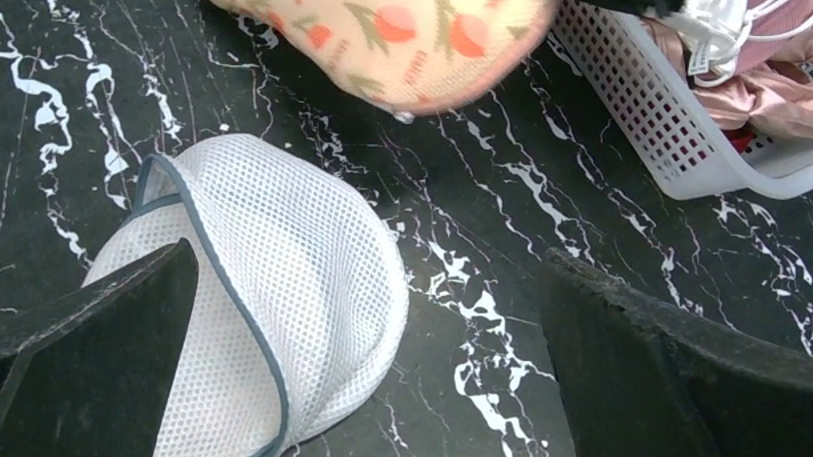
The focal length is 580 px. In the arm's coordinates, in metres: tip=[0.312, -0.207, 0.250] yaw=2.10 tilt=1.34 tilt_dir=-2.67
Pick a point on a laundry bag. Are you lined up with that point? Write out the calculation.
Laundry bag: pixel (300, 308)
Going straight down, the gripper lands at: (298, 369)
Offset right in the picture ≈ 0.000 m
Offset up in the picture ≈ 0.034 m
Picture right, in the arm's axes = (cos(yaw), sin(yaw)) = (cos(2.10), sin(2.10)) = (-0.505, 0.863)
Picture up, in the arm's axes = (-sin(yaw), cos(yaw)) = (-0.863, -0.505)
Move = offset right × picture right + offset up × picture up = 0.000 × (-0.505, 0.863) + 0.034 × (-0.863, -0.505) = (-0.029, -0.017) m
Goal = tip + move = (0.312, -0.207) + (-0.029, -0.017) = (0.283, -0.224) m
Length of the move = √((-0.029)² + (-0.017)²) = 0.034 m
Lined up (within 0.02 m)? 0.034 ≥ 0.02, so no
